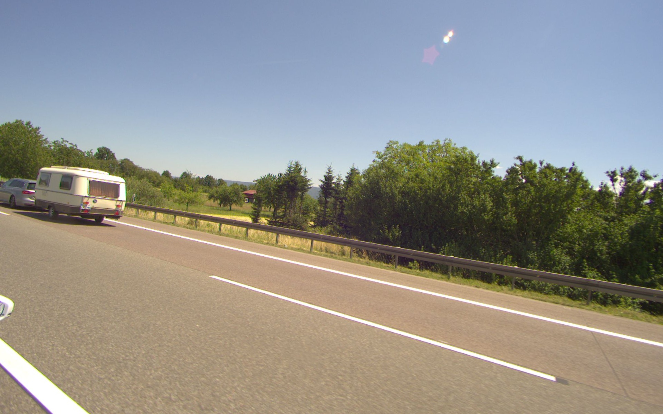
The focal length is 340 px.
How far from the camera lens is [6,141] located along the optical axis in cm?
4442

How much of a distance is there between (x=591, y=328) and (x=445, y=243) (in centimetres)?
829

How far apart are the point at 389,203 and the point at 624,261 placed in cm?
936

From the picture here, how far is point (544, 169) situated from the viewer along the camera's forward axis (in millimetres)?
15067

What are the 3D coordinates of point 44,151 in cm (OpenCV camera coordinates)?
(-4008, -859, 4739)

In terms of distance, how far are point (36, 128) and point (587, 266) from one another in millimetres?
63400

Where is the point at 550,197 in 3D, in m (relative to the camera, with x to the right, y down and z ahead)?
(8.82, -0.73, 13.80)

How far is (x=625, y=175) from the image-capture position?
1333 centimetres

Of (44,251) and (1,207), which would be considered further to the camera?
(1,207)

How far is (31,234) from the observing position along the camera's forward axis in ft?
31.5

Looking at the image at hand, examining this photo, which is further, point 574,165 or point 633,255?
point 574,165

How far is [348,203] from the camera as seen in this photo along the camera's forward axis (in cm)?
1757

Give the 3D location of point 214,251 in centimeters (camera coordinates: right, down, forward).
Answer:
(-387, 110, 1115)

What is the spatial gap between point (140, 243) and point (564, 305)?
12.6m

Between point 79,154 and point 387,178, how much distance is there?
61.7 metres

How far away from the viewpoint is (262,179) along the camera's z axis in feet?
206

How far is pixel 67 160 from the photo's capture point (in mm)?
52283

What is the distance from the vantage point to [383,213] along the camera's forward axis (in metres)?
17.0

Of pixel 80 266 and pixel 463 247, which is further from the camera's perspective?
pixel 463 247

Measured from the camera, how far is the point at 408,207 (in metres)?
16.1

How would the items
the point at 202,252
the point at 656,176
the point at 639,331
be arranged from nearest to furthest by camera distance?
the point at 639,331, the point at 202,252, the point at 656,176

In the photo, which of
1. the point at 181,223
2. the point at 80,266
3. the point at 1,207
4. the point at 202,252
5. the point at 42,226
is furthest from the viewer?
the point at 181,223

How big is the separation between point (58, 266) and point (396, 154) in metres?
34.8
